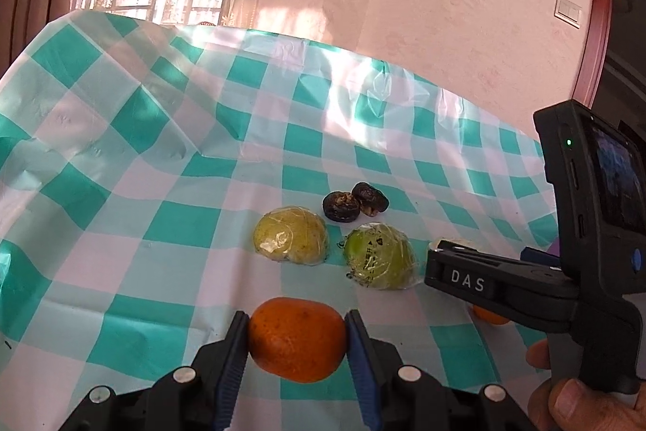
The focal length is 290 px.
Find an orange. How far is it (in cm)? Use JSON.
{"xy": [298, 338], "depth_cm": 10.0}
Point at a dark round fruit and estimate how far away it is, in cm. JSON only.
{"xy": [340, 205], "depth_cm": 27.7}
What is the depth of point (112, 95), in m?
0.212
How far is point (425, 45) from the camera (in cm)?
74.6
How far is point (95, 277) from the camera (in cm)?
16.9
